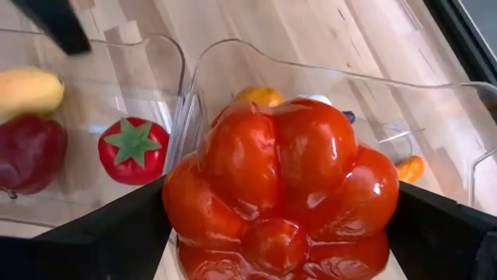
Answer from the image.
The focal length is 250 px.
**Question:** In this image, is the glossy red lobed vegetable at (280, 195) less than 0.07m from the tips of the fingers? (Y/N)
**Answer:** Y

